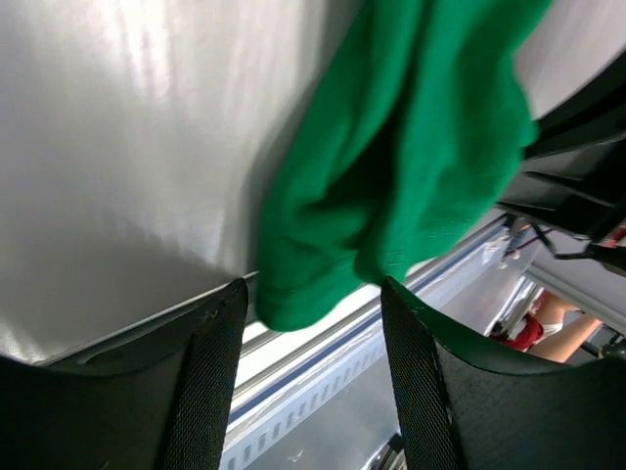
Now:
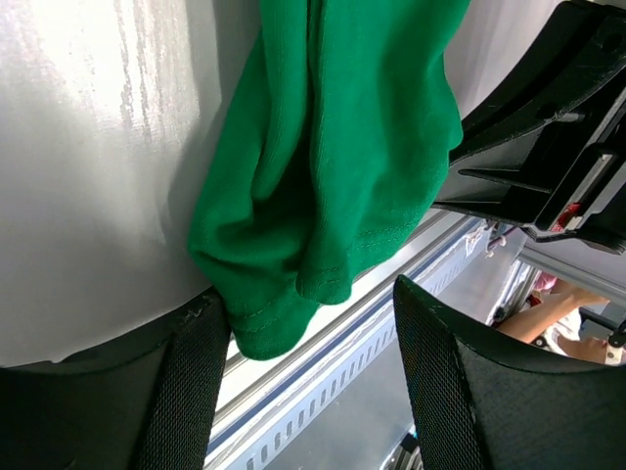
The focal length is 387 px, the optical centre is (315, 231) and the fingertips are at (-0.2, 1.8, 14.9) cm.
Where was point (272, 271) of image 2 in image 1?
[327, 249]
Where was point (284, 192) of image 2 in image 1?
[355, 173]
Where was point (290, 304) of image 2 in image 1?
[331, 282]
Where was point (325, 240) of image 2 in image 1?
[393, 222]
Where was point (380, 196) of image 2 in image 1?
[445, 188]
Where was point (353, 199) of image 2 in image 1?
[418, 187]
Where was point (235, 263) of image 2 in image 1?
[296, 238]
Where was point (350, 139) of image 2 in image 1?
[424, 126]
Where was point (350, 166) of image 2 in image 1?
[422, 153]
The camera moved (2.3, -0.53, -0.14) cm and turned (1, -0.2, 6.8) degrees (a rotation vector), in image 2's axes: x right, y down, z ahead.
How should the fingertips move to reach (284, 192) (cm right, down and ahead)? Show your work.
In image 1: (355, 173)
Lens distortion: small
With the camera's turn undone = (355, 173) rotated by (-1, 0.2, -6.8) degrees = (350, 175)
Parallax in x = 350 - 284 = 66 px
Pixels from centre = 350 - 315 = 35 px
Depth = (focal length × move right - pixels from centre × move ahead) / parallax = (387 × 2.3 - 35 × (-0.14)) / 66 = (890.1 - (-4.9)) / 66 = 895 / 66 = 13.6 cm
Right of the camera = (x - centre x) × depth / focal length = (284 - 315) × 13.6 / 387 = -1.1 cm
Down from the camera = (y - centre y) × depth / focal length = (192 - 231) × 13.6 / 387 = -1.4 cm
Offset = (right, down, depth) - fingertips = (-1.1, -1.4, 13.6) - (-0.2, 1.8, 14.9) = (-0.9, -3.2, -1.3) cm
Between the fingers? no
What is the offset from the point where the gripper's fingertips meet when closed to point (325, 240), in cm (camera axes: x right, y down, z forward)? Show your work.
In image 1: (393, 222)
Lens distortion: small
With the camera's turn undone = (393, 222) rotated by (-1, 0.2, -6.8) degrees = (393, 219)
Parallax in x = 393 - 325 = 68 px
Pixels from centre = 393 - 315 = 78 px
Depth = (focal length × move right - pixels from centre × move ahead) / parallax = (387 × 2.3 - 78 × (-0.14)) / 68 = (890.1 - (-10.92)) / 68 = 901.02 / 68 = 13.3 cm
Right of the camera = (x - centre x) × depth / focal length = (325 - 315) × 13.3 / 387 = 0.3 cm
Down from the camera = (y - centre y) × depth / focal length = (240 - 231) × 13.3 / 387 = 0.3 cm
Offset = (right, down, depth) - fingertips = (0.3, 0.3, 13.3) - (-0.2, 1.8, 14.9) = (0.5, -1.5, -1.6) cm
Between the fingers? no
